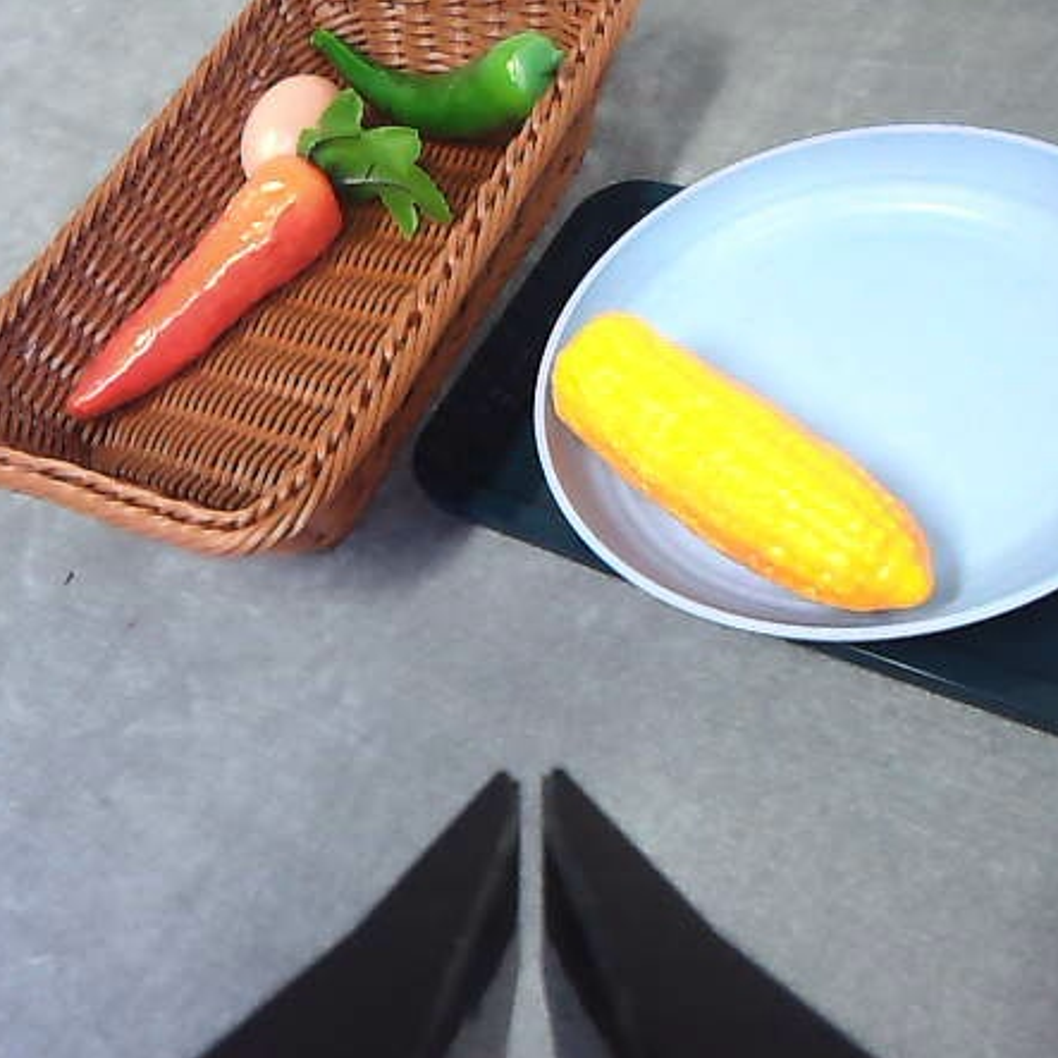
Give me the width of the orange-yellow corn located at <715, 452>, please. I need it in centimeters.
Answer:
around 4.1 cm
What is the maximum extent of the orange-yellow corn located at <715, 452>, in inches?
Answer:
around 5.2 in
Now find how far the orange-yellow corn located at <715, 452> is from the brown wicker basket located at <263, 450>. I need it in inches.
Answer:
around 7.4 in
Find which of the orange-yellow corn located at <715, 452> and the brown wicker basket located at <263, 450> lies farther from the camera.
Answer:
the brown wicker basket
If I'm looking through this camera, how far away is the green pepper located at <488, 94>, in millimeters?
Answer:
around 416 mm
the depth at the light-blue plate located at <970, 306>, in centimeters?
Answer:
around 35.3 cm
